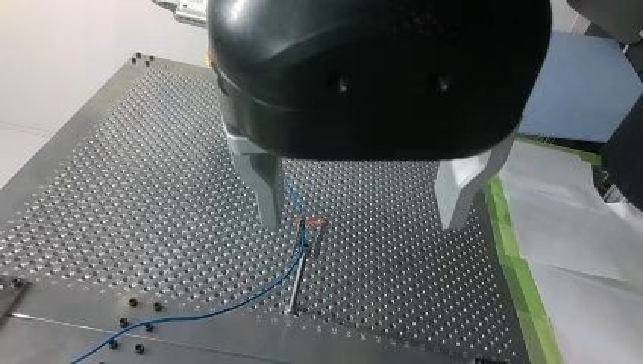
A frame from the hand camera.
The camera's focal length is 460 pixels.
Prompt: Depth to the point at 199,91, please. Use a full sentence.
Response: The estimated depth of the point at 199,91 from the camera is 100.6cm.

Prompt: What depth does the camera see the point at 598,235 at? Use a full sentence.
Response: The point at 598,235 has a depth from the camera of 88.8cm.

Prompt: How do the point at 181,128 and the point at 537,285 compare, which is closer to the camera? Use a full sentence.
Response: Depth-wise, of the point at 181,128 and the point at 537,285, the nearer is the point at 537,285.

Prompt: Find the depth of the point at 301,169. Use a full sentence.
Response: From the viewpoint of this photo, the point at 301,169 is 86.3cm away.

